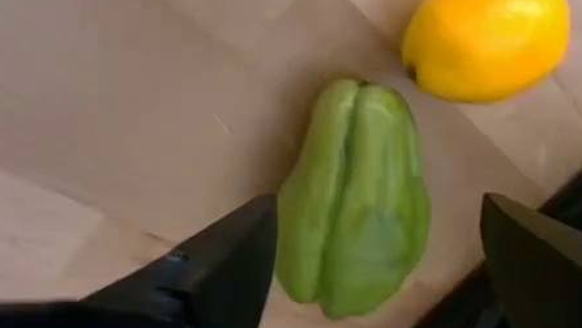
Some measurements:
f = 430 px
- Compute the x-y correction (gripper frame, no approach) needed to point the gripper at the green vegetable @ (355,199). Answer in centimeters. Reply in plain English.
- Aligning the claw with the green vegetable @ (355,199) in the gripper's own frame takes 0.8cm left and 2.1cm down.
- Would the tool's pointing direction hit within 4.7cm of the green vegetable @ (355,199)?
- Yes
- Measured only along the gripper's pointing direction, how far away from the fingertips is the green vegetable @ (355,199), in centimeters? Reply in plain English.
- Depth-wise, along the approach, the green vegetable @ (355,199) lies in front of the fingers by 4.6cm.
